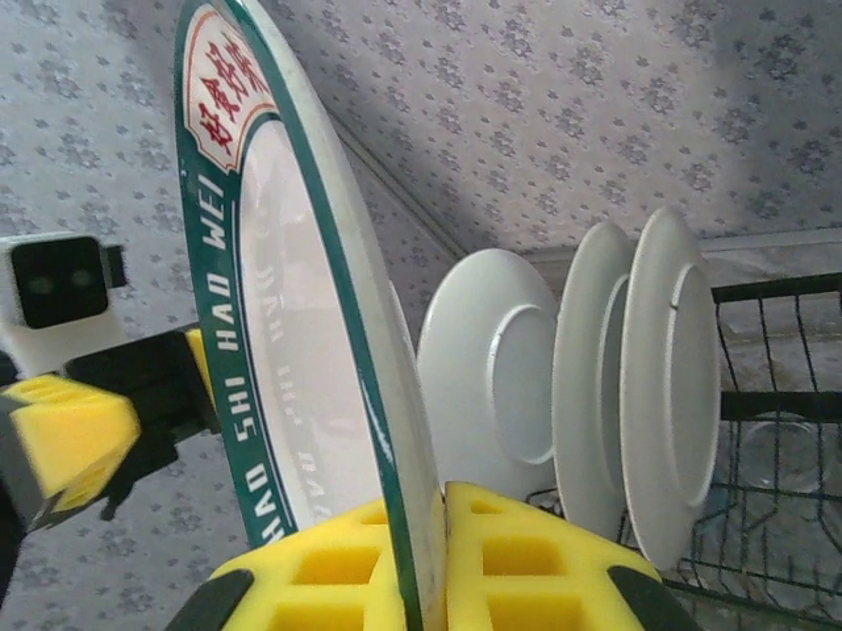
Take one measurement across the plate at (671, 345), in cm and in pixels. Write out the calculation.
Real size ≈ 18.6 cm
Opposite edges: (670, 209), (670, 567)
Size in the image = 567 − 209 = 358 px
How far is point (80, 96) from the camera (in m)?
0.650
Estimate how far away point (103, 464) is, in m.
0.194
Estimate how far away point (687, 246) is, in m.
0.281
